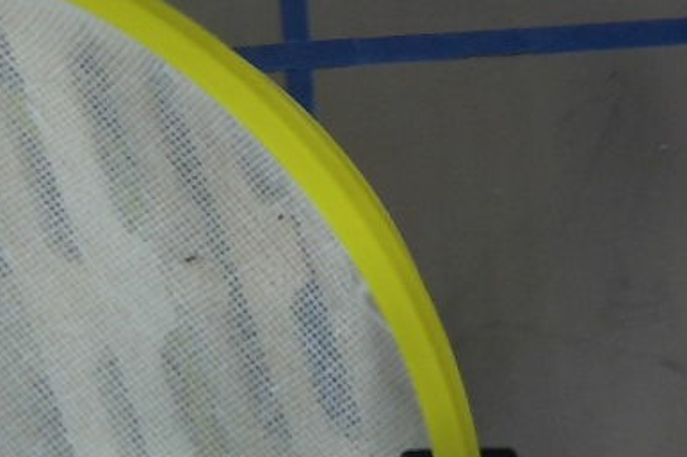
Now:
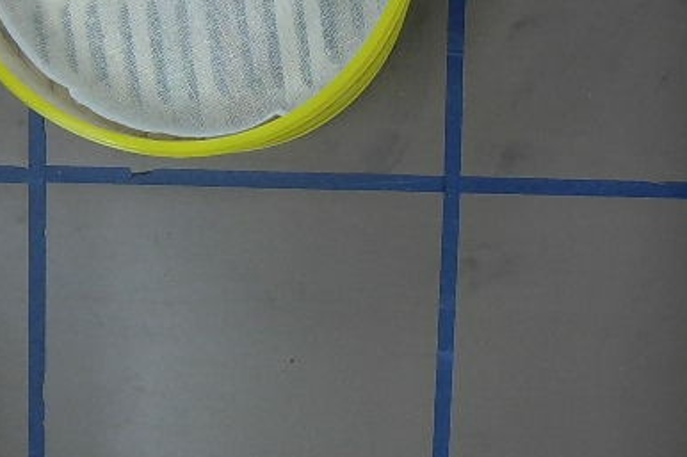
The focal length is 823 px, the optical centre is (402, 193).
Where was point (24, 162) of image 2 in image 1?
out of view
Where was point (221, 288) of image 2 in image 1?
out of view
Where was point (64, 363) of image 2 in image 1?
out of view
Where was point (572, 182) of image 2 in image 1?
out of view
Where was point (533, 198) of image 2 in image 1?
out of view
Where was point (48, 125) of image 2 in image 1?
out of view
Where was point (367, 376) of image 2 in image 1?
out of view
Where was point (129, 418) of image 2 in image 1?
out of view
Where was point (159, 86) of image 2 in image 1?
out of view
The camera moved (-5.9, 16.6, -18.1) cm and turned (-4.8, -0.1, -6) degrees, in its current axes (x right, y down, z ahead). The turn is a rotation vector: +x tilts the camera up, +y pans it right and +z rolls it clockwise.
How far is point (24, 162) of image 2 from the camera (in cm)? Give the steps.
Same point in image 1: out of view, so can't triangulate
Estimated depth ≈ 48.0 cm
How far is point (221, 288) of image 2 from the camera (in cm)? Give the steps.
Same point in image 1: out of view, so can't triangulate
Estimated depth ≈ 48.9 cm
